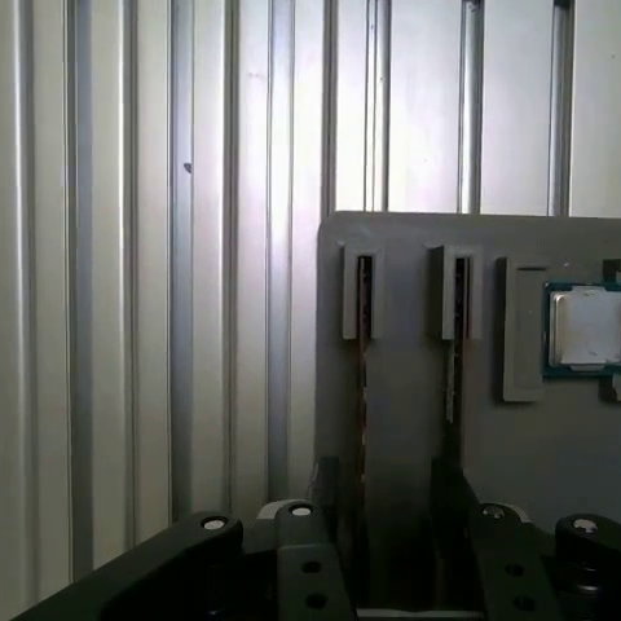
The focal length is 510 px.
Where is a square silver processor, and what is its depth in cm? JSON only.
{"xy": [589, 316], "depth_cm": 20.1}
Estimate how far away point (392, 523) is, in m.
0.211
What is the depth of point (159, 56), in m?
0.204
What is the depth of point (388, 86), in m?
0.211
